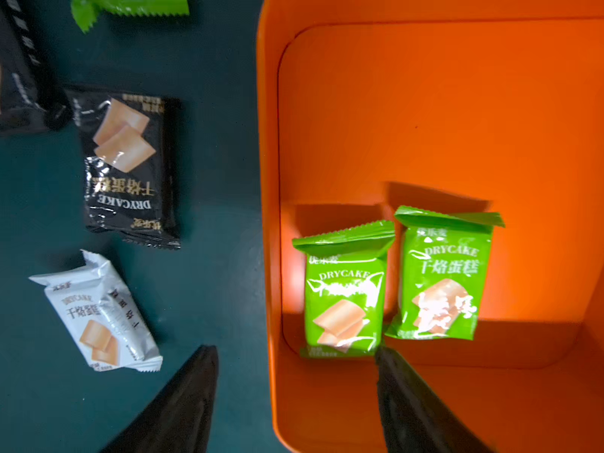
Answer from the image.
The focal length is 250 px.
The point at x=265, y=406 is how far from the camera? Approximately 19.1 centimetres.
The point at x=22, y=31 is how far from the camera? Approximately 11.8 centimetres.
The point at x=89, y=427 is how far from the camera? Approximately 20.9 centimetres.
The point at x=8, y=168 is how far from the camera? Approximately 14.7 centimetres.
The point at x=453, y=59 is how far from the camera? Approximately 11.8 centimetres.
